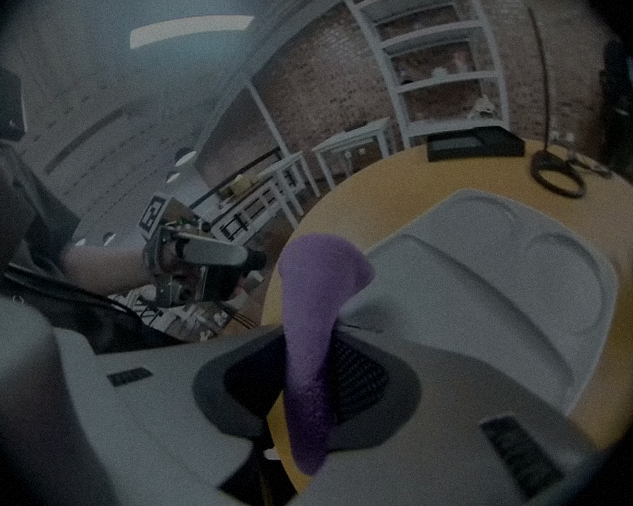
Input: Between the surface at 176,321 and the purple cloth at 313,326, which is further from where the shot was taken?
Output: the surface at 176,321
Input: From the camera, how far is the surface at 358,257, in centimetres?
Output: 11.0 cm
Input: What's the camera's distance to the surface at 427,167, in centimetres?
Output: 39.2 cm
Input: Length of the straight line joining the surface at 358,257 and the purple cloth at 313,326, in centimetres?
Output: 5.3 cm
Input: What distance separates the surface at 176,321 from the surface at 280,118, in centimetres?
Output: 365.5 cm
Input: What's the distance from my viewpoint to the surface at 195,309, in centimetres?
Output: 173.1 cm
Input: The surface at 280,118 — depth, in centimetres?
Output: 244.5 cm
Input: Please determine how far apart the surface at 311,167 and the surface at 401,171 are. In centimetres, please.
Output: 293.9 cm
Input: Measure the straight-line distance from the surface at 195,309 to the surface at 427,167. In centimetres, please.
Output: 244.2 cm
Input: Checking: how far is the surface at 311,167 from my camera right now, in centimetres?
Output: 298.0 cm
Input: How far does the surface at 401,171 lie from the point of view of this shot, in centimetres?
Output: 43.6 cm
